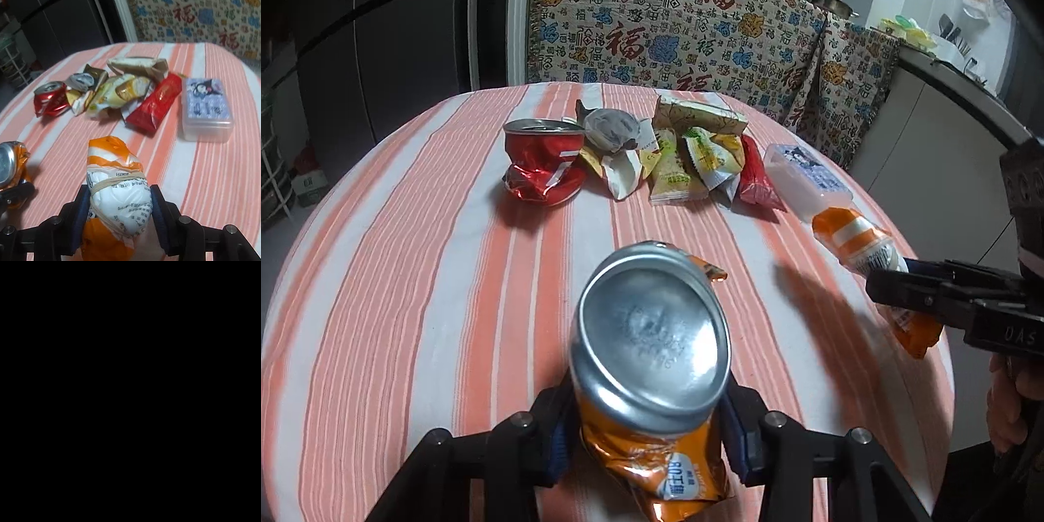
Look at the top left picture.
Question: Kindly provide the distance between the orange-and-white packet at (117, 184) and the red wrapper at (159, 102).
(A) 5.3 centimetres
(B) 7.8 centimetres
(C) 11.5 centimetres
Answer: C

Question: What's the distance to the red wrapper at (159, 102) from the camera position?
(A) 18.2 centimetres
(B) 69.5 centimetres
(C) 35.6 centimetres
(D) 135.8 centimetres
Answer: A

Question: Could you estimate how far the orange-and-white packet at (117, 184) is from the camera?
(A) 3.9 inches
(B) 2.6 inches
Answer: A

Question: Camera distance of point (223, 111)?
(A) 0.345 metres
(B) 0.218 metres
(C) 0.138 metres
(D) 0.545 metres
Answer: C

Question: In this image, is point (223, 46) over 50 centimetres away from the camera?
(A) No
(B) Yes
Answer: B

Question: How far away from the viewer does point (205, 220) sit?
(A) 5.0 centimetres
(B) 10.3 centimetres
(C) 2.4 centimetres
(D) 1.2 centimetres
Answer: B

